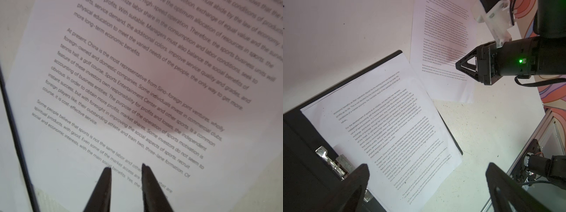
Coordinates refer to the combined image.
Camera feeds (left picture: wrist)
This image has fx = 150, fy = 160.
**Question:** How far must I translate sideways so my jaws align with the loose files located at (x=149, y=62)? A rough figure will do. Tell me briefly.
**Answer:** Maybe 2 cm to the right.

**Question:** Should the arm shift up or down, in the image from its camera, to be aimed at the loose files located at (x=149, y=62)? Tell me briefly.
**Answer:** Needs to go up.

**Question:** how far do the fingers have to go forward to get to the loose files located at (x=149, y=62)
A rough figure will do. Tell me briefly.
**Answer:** 5 cm more.

